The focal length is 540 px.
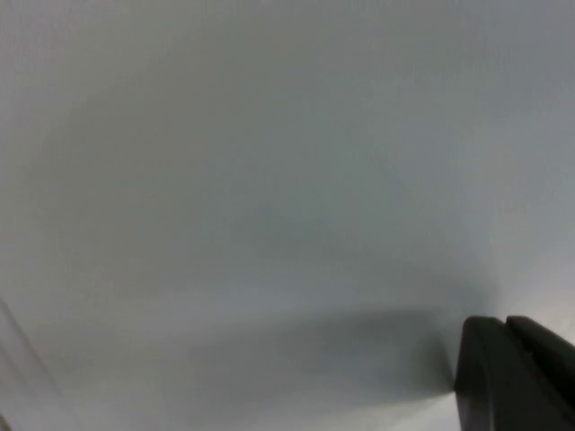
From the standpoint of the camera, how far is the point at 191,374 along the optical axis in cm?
11.1

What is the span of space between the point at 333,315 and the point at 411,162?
0.036 metres

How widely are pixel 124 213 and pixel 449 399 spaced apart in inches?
3.26

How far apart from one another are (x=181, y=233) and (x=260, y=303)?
22mm

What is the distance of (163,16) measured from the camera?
0.316 feet

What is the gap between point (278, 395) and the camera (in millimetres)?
116

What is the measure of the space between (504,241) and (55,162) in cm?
9.3

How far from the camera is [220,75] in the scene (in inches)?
3.97

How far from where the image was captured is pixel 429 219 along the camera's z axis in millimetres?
115

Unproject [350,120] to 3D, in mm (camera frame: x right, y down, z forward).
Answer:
(13, -20, 107)

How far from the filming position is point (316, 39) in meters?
0.103

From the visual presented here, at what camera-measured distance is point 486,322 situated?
10.7cm

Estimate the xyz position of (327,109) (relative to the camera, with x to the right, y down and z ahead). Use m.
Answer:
(0.008, -0.022, 0.106)

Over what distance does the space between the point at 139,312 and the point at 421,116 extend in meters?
0.068

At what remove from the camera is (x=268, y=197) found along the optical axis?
10.7 cm

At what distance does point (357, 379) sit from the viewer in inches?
4.71

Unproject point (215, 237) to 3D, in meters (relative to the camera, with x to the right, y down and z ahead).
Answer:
(-0.014, 0.003, 0.107)
